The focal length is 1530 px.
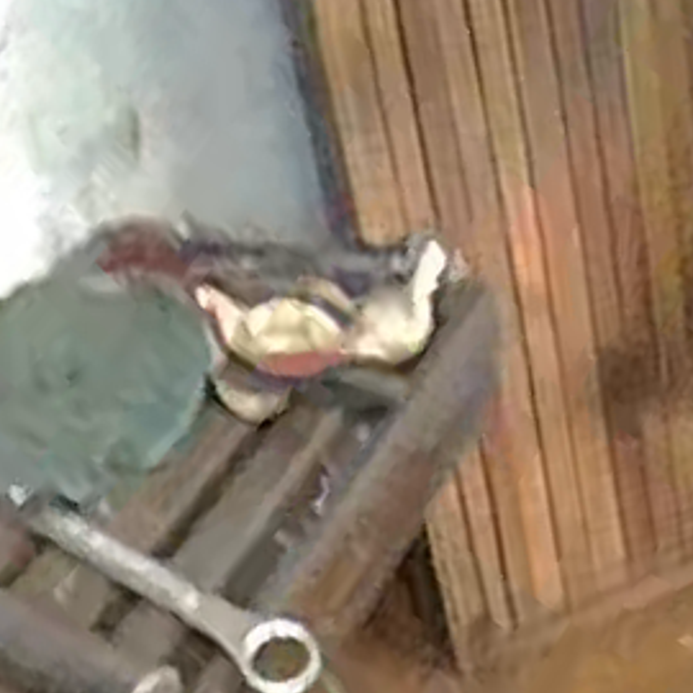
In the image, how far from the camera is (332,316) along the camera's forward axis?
0.82 m

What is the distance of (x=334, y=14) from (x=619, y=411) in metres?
0.63

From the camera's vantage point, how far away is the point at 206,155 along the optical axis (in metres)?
1.72

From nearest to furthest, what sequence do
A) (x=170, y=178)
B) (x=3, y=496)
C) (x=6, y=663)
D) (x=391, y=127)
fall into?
1. (x=6, y=663)
2. (x=3, y=496)
3. (x=391, y=127)
4. (x=170, y=178)

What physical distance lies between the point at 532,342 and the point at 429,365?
0.90 metres

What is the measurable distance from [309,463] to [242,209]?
38.99 inches

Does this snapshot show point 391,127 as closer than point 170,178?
Yes

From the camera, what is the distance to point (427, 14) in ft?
4.91

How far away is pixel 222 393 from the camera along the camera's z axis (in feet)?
2.52

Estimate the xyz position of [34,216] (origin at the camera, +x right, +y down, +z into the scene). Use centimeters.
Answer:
(-33.3, -14.0, 165.7)

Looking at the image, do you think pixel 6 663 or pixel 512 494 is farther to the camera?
pixel 512 494

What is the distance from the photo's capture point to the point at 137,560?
2.302ft

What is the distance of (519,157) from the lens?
1622mm

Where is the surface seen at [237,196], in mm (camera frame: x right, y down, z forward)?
(-123, -170, 1729)

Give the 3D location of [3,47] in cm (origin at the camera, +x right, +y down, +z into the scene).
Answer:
(-35.7, -31.2, 159.9)

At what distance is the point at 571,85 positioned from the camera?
161.3cm

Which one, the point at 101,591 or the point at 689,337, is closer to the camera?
the point at 101,591

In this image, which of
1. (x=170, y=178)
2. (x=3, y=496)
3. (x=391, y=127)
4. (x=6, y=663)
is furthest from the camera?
(x=170, y=178)

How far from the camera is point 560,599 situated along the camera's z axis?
1.83m

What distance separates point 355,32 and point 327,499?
0.80 metres

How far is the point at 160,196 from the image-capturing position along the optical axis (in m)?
1.71

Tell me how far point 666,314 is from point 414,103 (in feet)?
1.44

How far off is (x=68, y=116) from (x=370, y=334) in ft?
2.99
